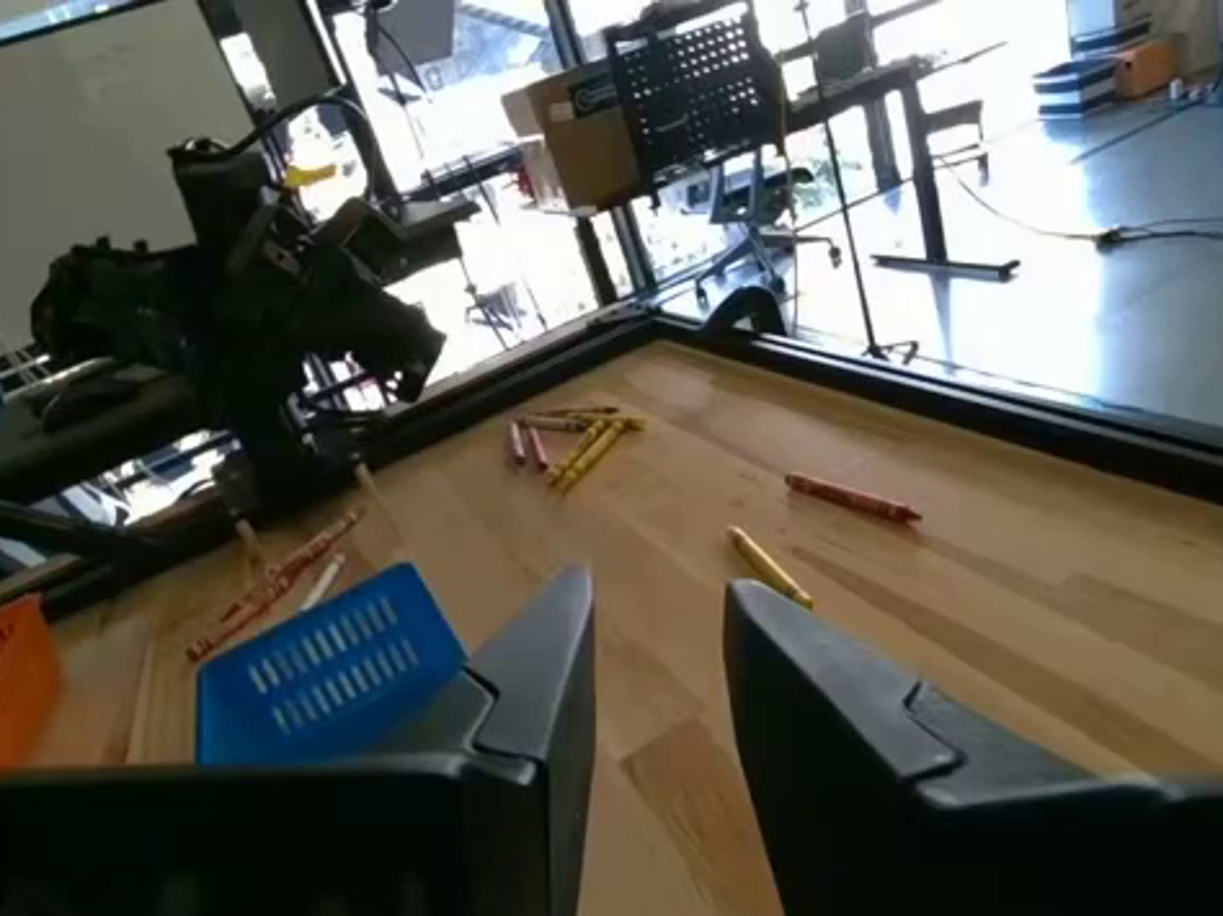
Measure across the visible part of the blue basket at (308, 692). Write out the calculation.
Real span ≈ 12.1 cm
Edge pixels: (196, 750), (446, 621)
Span in pixels = √((446 − 196)² + (750 − 621)²) = 281 px
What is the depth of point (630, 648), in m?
0.41
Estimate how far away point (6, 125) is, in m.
1.89
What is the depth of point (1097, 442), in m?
0.41
